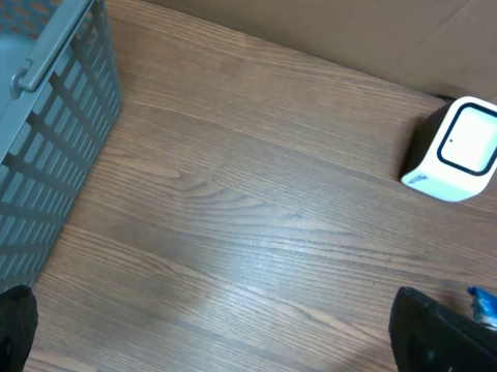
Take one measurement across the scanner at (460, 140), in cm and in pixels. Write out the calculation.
Physical size ≈ 14.0 cm
Opposite edges: (432, 196), (481, 99)
Size in pixels = √((481 - 432)² + (196 - 99)²) = 109 px
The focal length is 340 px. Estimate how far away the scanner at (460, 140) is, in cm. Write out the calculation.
Depth = focal length × physical size / size in pixels = 340 × 14.0 / 109 = 43.7 cm
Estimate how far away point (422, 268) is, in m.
0.478
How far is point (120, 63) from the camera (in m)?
0.521
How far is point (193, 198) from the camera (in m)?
0.483
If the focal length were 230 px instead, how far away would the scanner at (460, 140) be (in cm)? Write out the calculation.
Depth = focal length × physical size / size in pixels = 230 × 14.0 / 109 = 29.5 cm
